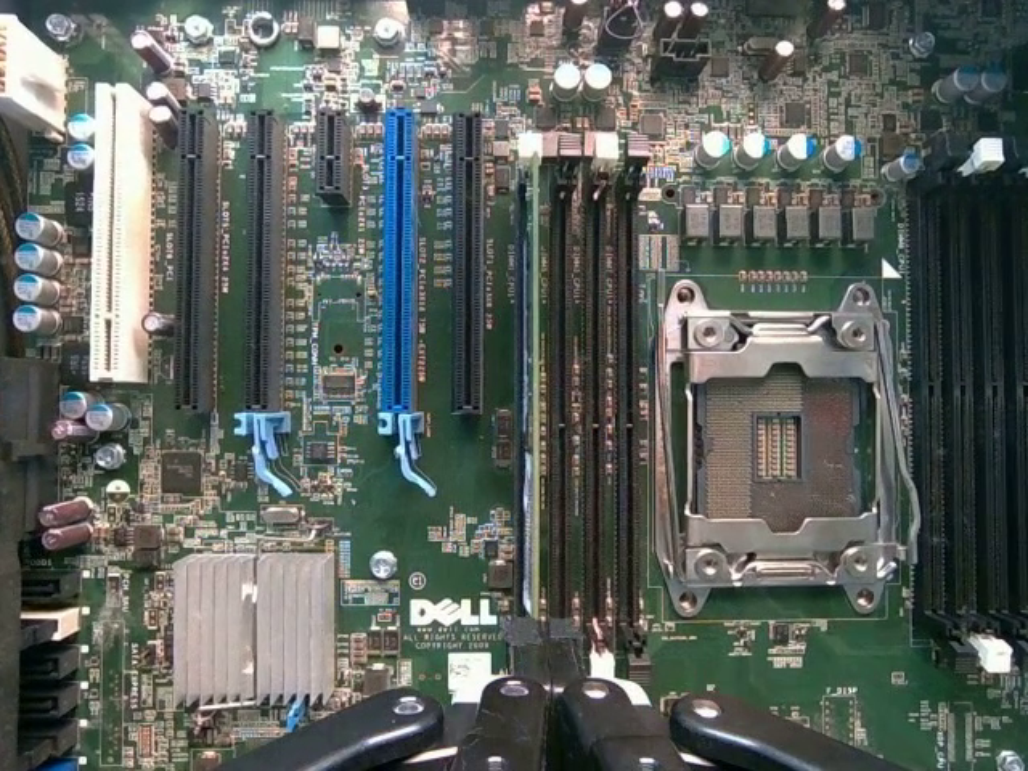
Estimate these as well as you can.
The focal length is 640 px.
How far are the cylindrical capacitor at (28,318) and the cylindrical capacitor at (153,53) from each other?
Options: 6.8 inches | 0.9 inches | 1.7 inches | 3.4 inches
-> 3.4 inches
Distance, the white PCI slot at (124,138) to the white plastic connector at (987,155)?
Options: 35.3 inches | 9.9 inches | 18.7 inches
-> 9.9 inches
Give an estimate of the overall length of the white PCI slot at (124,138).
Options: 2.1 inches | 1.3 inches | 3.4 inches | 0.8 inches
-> 3.4 inches
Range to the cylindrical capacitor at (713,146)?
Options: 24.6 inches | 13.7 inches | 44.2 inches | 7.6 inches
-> 7.6 inches
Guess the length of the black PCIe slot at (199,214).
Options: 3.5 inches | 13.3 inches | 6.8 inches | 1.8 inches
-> 3.5 inches
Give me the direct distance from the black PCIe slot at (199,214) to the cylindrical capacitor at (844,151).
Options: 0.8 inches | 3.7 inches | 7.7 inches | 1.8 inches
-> 7.7 inches
